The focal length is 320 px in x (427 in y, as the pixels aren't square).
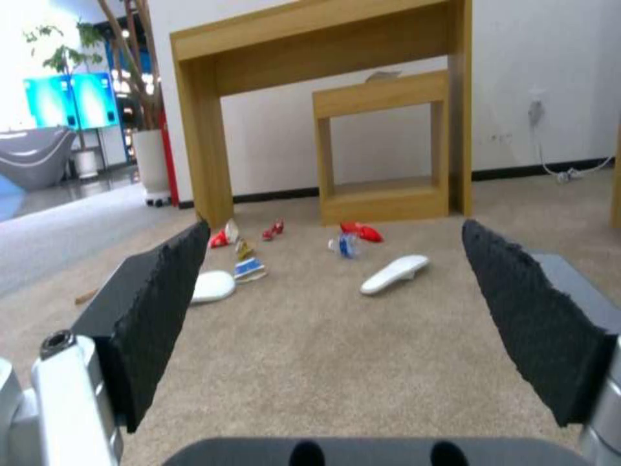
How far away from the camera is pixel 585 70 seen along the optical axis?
164.6 centimetres

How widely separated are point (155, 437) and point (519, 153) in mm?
2044

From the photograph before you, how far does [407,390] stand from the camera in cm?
56.9

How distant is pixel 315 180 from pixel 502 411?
1.688 meters

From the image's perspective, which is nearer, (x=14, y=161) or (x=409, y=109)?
(x=409, y=109)

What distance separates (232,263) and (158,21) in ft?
5.415

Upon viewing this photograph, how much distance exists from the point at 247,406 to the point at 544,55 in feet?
6.680

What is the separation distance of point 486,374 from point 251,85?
5.335 ft

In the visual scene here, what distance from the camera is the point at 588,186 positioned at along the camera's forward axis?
1453 mm

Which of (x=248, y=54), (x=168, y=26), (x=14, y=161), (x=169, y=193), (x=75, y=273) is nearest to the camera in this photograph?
(x=75, y=273)

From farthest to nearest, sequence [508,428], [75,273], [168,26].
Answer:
[168,26]
[75,273]
[508,428]

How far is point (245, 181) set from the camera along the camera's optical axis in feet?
7.275

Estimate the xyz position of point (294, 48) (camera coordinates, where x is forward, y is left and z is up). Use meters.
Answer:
(1.683, 0.080, 0.756)

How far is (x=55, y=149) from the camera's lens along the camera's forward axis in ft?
18.543

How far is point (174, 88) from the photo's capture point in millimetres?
2196

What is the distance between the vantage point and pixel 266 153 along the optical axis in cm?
214.8

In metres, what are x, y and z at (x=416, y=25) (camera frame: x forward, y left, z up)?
(1.514, -0.529, 0.770)

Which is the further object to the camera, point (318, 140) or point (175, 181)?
point (175, 181)

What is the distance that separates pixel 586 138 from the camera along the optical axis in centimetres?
169.8

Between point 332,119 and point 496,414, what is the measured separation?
5.582ft

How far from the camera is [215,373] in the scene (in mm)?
682

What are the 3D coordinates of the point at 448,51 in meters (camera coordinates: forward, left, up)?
(1.481, -0.670, 0.661)

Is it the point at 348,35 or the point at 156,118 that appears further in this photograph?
the point at 156,118
